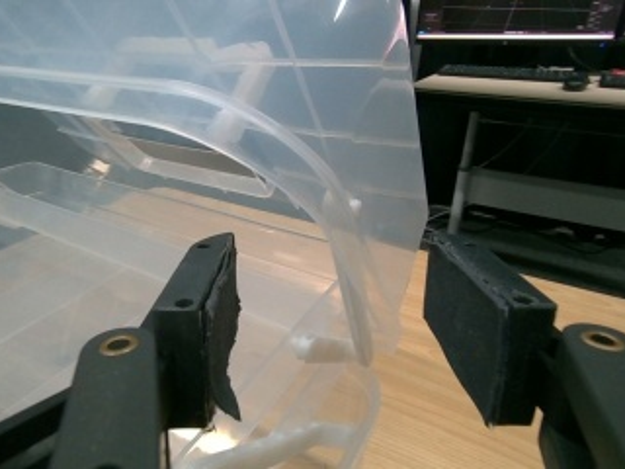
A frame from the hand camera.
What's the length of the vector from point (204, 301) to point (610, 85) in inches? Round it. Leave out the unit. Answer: 57
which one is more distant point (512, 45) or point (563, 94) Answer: point (512, 45)
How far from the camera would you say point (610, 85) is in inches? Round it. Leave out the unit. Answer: 47
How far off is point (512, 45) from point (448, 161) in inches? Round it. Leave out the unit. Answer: 21
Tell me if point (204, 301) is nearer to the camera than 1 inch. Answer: nope
